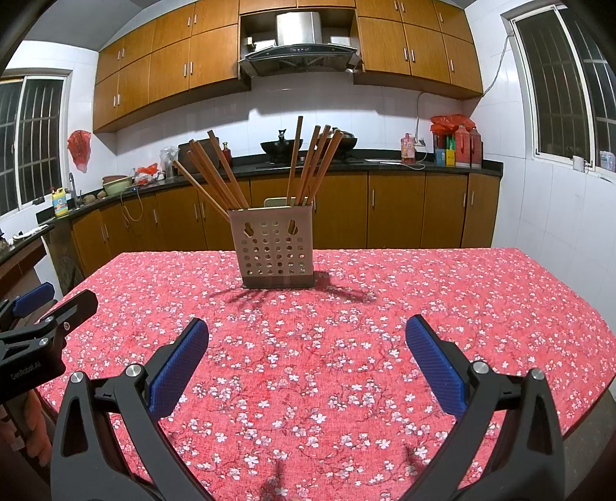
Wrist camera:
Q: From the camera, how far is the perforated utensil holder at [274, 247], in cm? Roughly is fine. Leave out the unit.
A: 38
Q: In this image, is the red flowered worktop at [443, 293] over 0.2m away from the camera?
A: yes
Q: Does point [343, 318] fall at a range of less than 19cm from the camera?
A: no
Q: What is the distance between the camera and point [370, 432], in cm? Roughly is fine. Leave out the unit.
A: 17
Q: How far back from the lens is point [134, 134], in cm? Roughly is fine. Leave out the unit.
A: 177
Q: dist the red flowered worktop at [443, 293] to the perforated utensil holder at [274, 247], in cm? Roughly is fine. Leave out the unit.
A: 30
